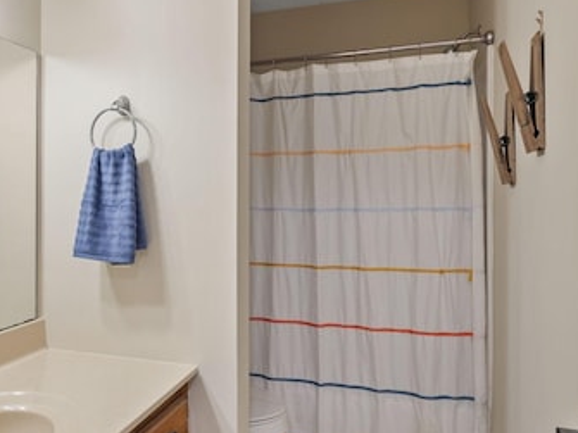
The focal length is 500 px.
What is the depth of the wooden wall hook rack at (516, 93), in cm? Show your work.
Opposite edges: (535, 32), (539, 154)
Actual size ≈ 36.0 cm
Apparent size = sqrt((539 - 535)^2 + (154 - 32)^2) = 122 px
Distance from the camera = focal length * actual size / apparent size = 500 * 36.0 / 122 = 147.5 cm
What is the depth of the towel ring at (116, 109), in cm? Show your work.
Opposite edges: (128, 97), (128, 143)
Actual size ≈ 14.3 cm
Apparent size = 143 - 97 = 46 px
Distance from the camera = focal length * actual size / apparent size = 500 * 14.3 / 46 = 155.4 cm
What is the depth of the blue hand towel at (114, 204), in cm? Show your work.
Opposite edges: (128, 144), (107, 263)
Actual size ≈ 36.8 cm
Apparent size = sqrt((128 - 107)^2 + (263 - 144)^2) = 121 px
Distance from the camera = focal length * actual size / apparent size = 500 * 36.8 / 121 = 152.1 cm
